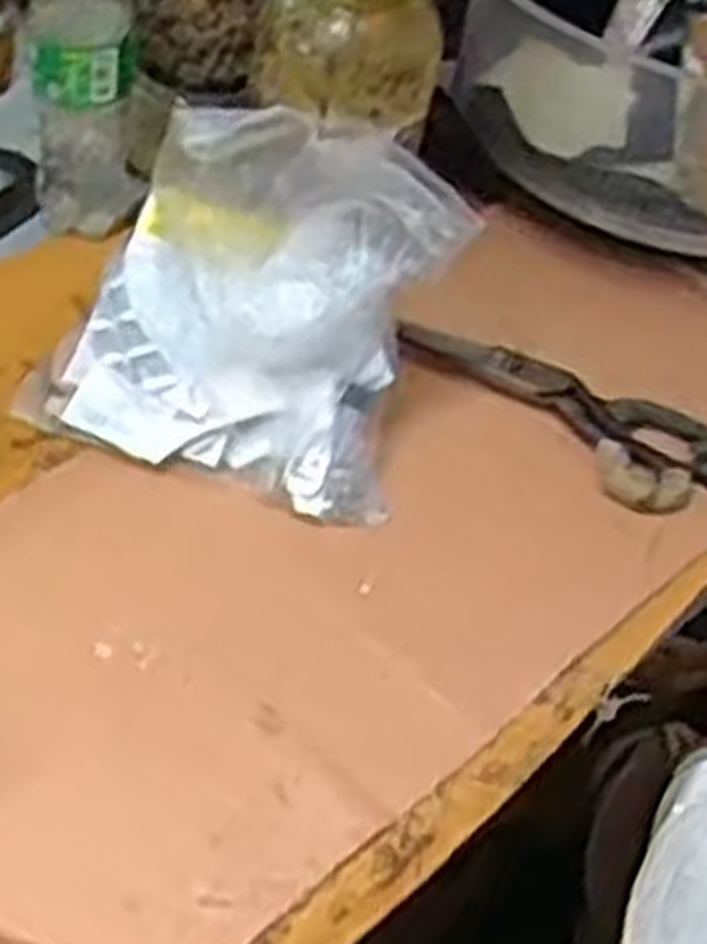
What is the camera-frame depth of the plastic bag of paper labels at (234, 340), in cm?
73.8
